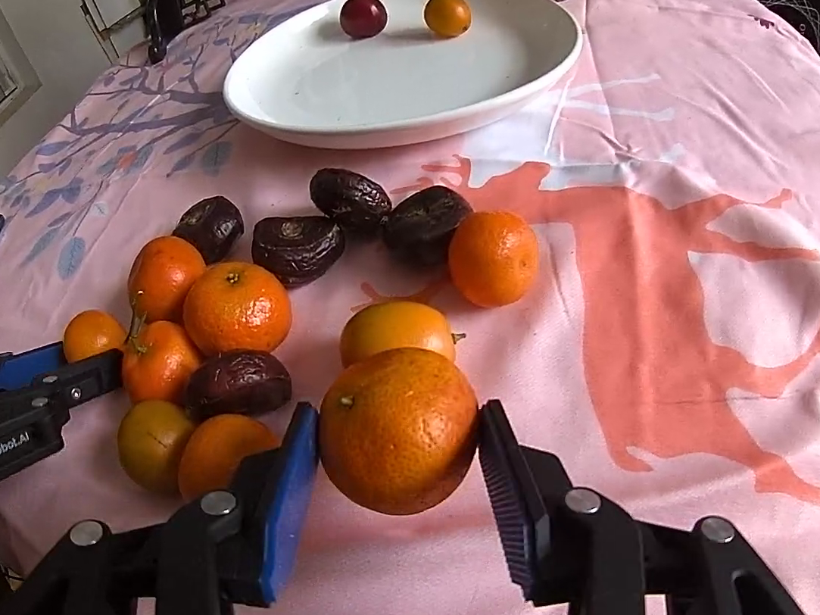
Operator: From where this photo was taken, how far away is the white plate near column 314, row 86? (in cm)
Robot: I'd say 31.8 centimeters.
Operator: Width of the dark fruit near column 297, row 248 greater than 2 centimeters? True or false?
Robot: True
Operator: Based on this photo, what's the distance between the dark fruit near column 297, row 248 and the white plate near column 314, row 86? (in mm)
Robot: They're about 180 millimeters apart.
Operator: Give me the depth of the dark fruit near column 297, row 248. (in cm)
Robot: That's 20.1 centimeters.
